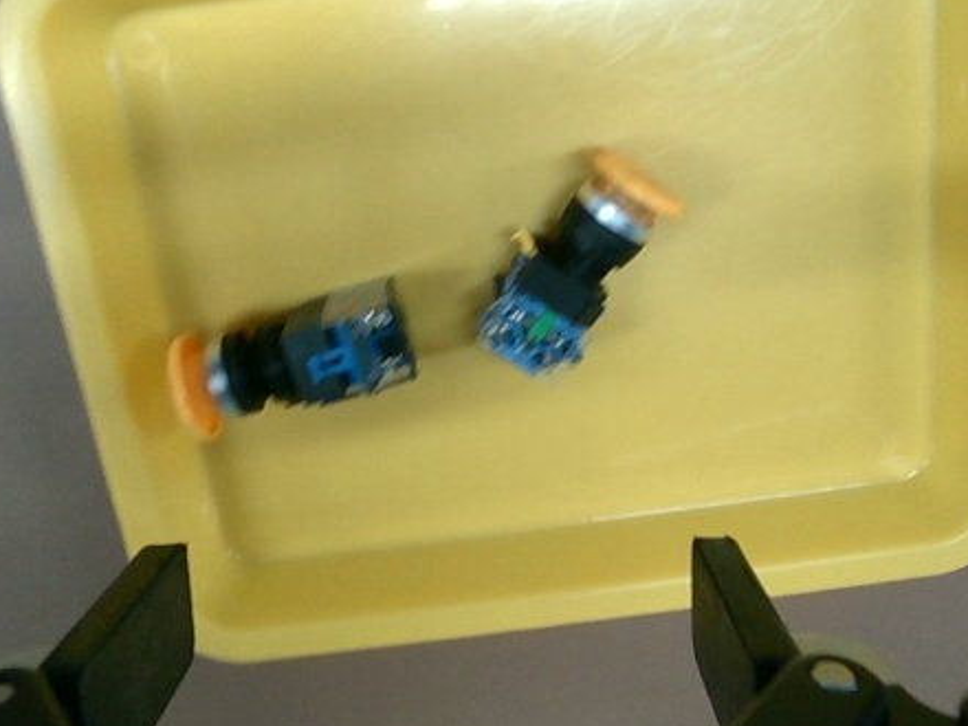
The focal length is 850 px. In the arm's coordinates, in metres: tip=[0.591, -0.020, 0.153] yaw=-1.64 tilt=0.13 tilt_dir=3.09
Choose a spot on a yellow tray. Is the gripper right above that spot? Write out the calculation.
Yellow tray: pixel (280, 104)
Spot straight below the gripper: (463, 303)
Offset right in the image ≈ -0.063 m
Offset up in the image ≈ 0.074 m
Image right, in the arm's axes = (cos(yaw), sin(yaw)) = (cos(-1.64), sin(-1.64)) = (-0.069, -0.998)
Image up, in the arm's axes = (-sin(yaw), cos(yaw)) = (0.998, -0.069)
Move = offset right × image right + offset up × image up = -0.063 × (-0.069, -0.998) + 0.074 × (0.998, -0.069) = (0.078, 0.058) m
New position = tip + move = (0.591, -0.020) + (0.078, 0.058) = (0.669, 0.038) m
Distance to move = √(0.078² + 0.058²) = 0.097 m
Lined up (within 0.02 m)? 0.097 ≥ 0.02, so no
